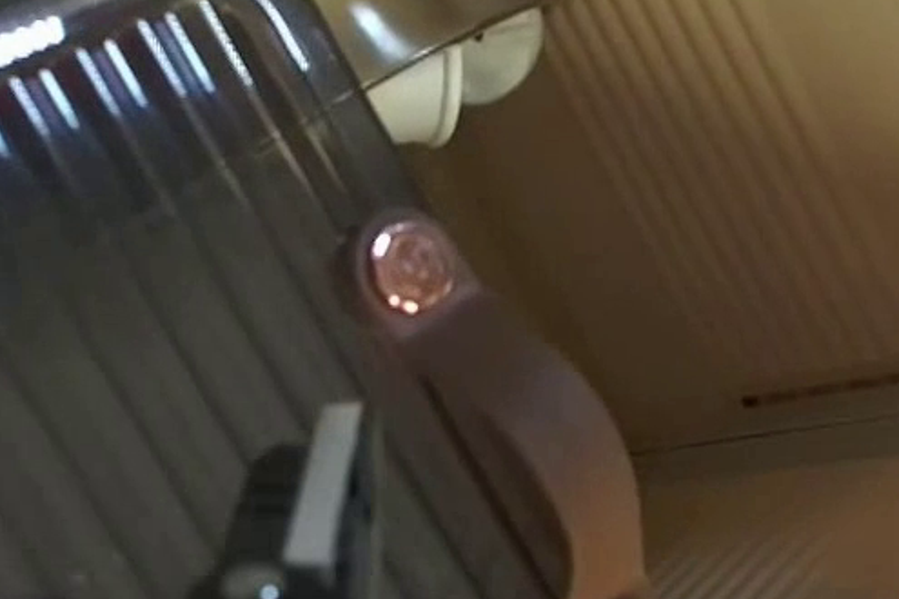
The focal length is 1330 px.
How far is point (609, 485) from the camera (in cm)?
22.4
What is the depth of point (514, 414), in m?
0.220
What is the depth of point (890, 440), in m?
0.492
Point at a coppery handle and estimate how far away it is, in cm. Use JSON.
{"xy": [514, 396], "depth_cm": 22.0}
